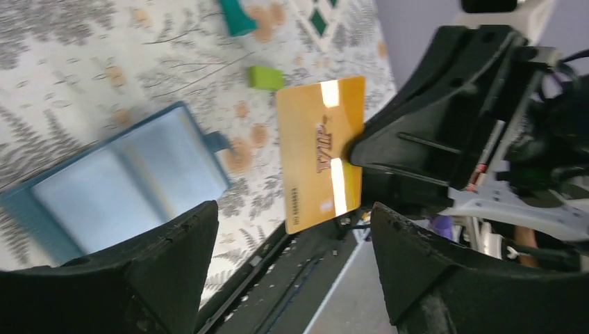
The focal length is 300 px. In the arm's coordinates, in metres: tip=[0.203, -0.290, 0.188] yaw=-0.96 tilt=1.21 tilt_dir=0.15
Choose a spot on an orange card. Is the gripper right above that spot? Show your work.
Orange card: at (319, 108)
Spot straight below the gripper: (146, 206)
Gap right in the picture ≈ 0.009 m
Gap up in the picture ≈ 0.051 m
Picture right, in the arm's axes = (cos(yaw), sin(yaw)) = (cos(-0.96), sin(-0.96)) = (0.574, -0.819)
Picture up, in the arm's axes = (-sin(yaw), cos(yaw)) = (0.819, 0.574)
Move = gap right * picture right + gap up * picture up = 0.009 * (0.574, -0.819) + 0.051 * (0.819, 0.574) = (0.047, 0.022) m
Goal = tip + move = (0.203, -0.290) + (0.047, 0.022) = (0.250, -0.268) m
Distance to move = sqrt(0.047^2 + 0.022^2) = 0.052 m
Lined up (within 0.02 m)? 0.052 >= 0.02, so no
